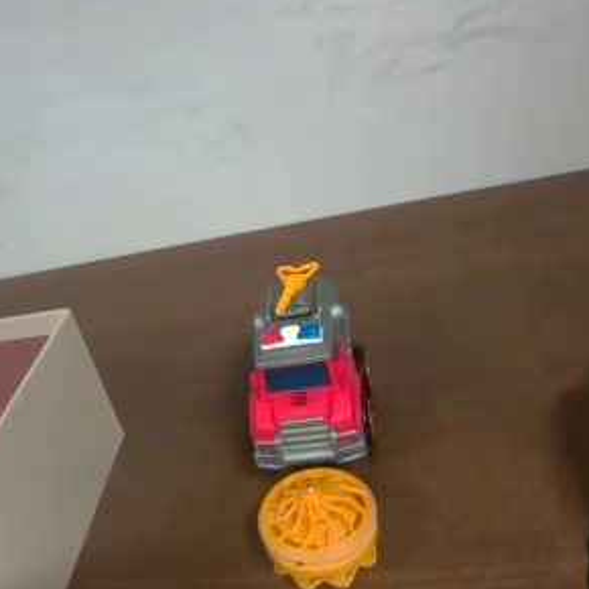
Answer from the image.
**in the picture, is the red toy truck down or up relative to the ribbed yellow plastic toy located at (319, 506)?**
Up

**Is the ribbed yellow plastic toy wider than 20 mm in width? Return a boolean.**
True

